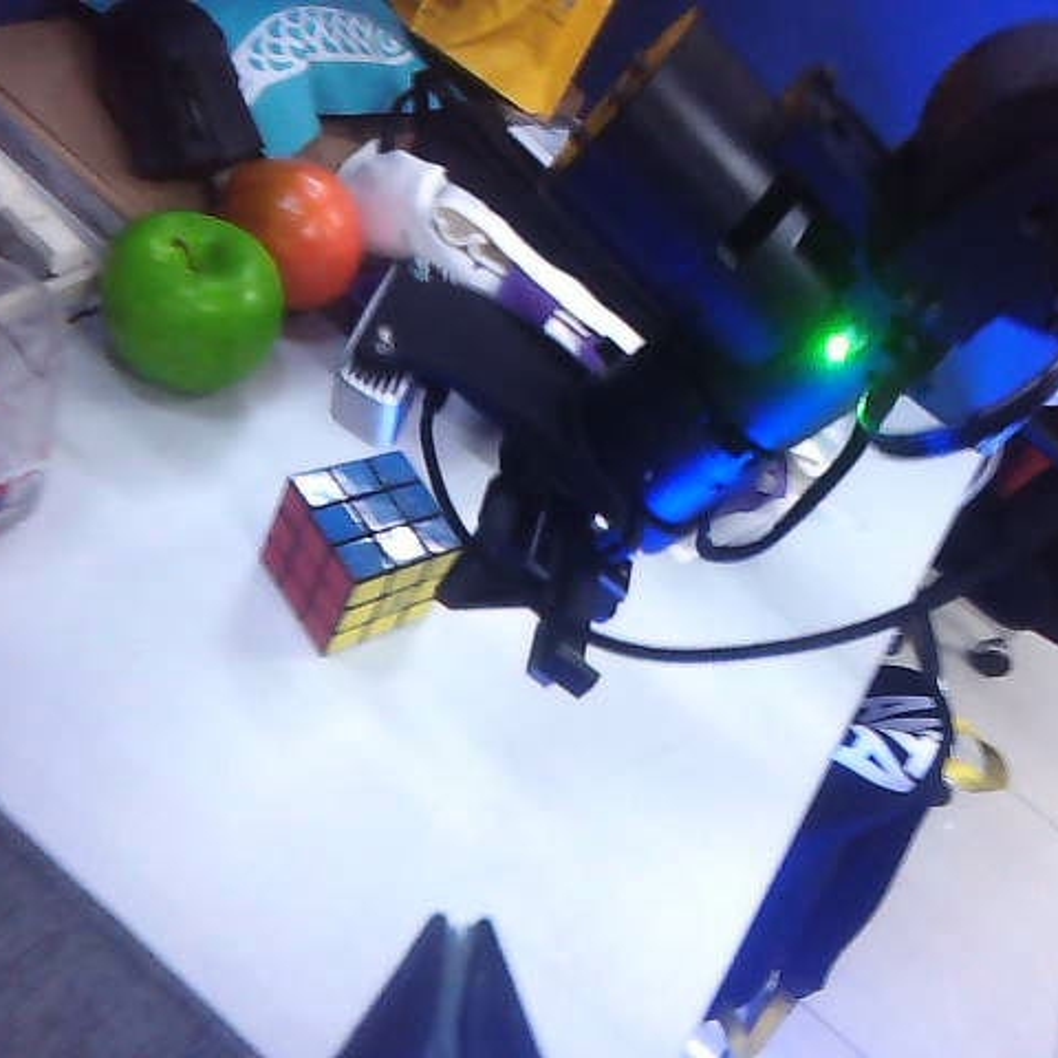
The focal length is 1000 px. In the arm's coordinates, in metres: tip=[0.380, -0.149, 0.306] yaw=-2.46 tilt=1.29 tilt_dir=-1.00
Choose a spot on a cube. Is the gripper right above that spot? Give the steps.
Cube: pixel (362, 552)
Going straight down, the gripper lands: below the image
Offset right in the image ≈ 0.004 m
Offset up in the image ≈ 0.231 m
Image right, in the arm's axes = (cos(yaw), sin(yaw)) = (cos(-2.46), sin(-2.46)) = (-0.777, -0.630)
Image up, in the arm's axes = (-sin(yaw), cos(yaw)) = (0.630, -0.777)
Move = offset right × image right + offset up × image up = 0.004 × (-0.777, -0.630) + 0.231 × (0.630, -0.777) = (0.142, -0.182) m
Goal = tip + move = (0.380, -0.149) + (0.142, -0.182) = (0.522, -0.331) m
Length of the move = √(0.142² + (-0.182)²) = 0.231 m
Lined up (within 0.02 m)? 0.231 ≥ 0.02, so no
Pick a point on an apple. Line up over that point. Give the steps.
Apple: pixel (190, 303)
Going straight down, the gripper lands: below the image
Offset right in the image ≈ -0.090 m
Offset up in the image ≈ 0.335 m
Image right, in the arm's axes = (cos(yaw), sin(yaw)) = (cos(-2.46), sin(-2.46)) = (-0.777, -0.630)
Image up, in the arm's axes = (-sin(yaw), cos(yaw)) = (0.630, -0.777)
Move = offset right × image right + offset up × image up = -0.090 × (-0.777, -0.630) + 0.335 × (0.630, -0.777) = (0.281, -0.204) m
Goal = tip + move = (0.380, -0.149) + (0.281, -0.204) = (0.661, -0.353) m
Length of the move = √(0.281² + (-0.204)²) = 0.347 m
Lined up to begin with (within 0.02 m)? 0.347 ≥ 0.02, so no
